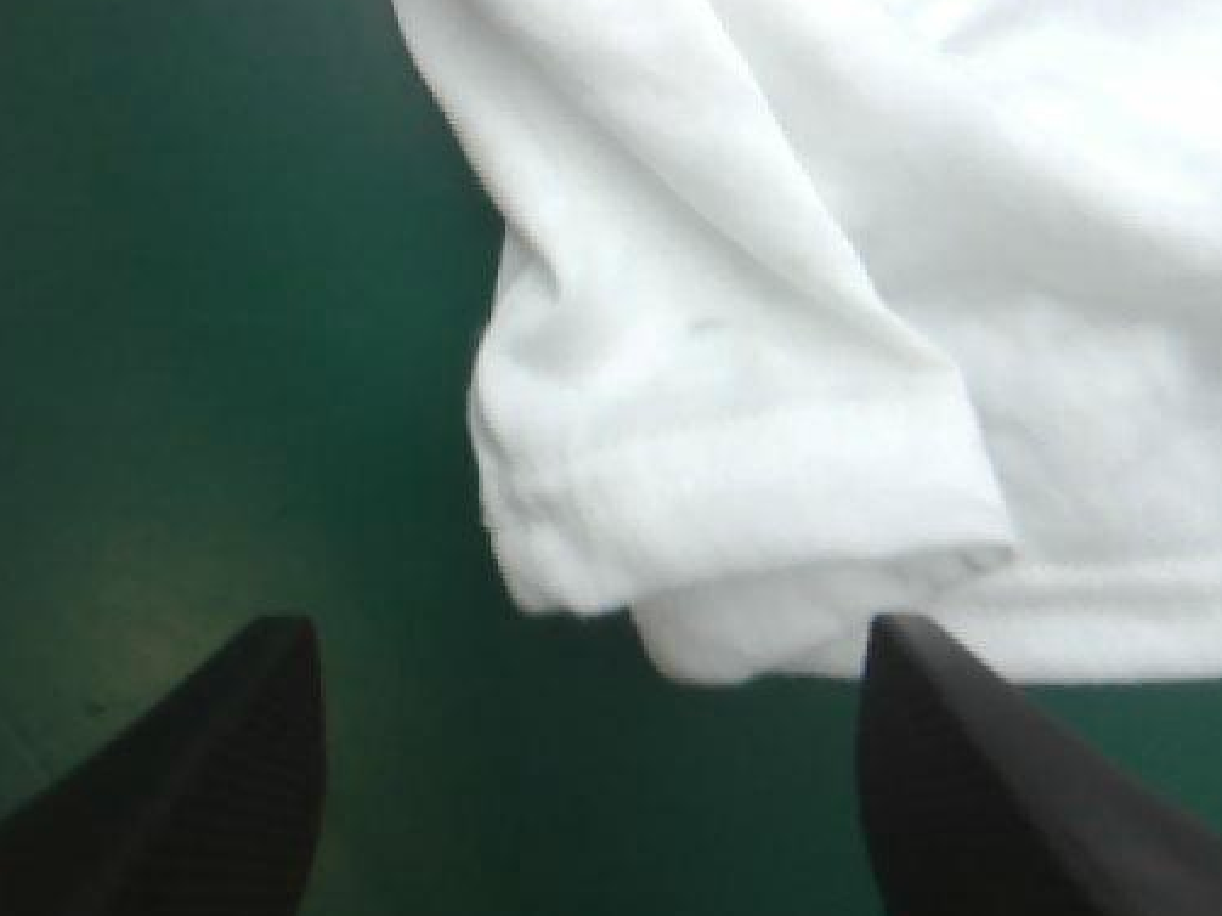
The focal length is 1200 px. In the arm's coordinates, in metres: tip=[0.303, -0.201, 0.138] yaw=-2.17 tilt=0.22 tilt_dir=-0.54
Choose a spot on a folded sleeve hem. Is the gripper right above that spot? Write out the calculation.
Folded sleeve hem: at (756, 521)
Going straight down, the gripper lands at: (602, 582)
Gap right in the picture: about 0.020 m
Gap up in the picture: about 0.008 m
Picture right, in the arm's axes = (cos(yaw), sin(yaw)) = (cos(-2.17), sin(-2.17)) = (-0.564, -0.826)
Picture up, in the arm's axes = (-sin(yaw), cos(yaw)) = (0.826, -0.564)
Move = gap right * picture right + gap up * picture up = 0.020 * (-0.564, -0.826) + 0.008 * (0.826, -0.564) = (-0.005, -0.021) m
Goal = tip + move = (0.303, -0.201) + (-0.005, -0.021) = (0.298, -0.222) m
Distance to move = sqrt((-0.005)^2 + (-0.021)^2) = 0.022 m
Lined up (within 0.02 m)? 0.022 >= 0.02, so no
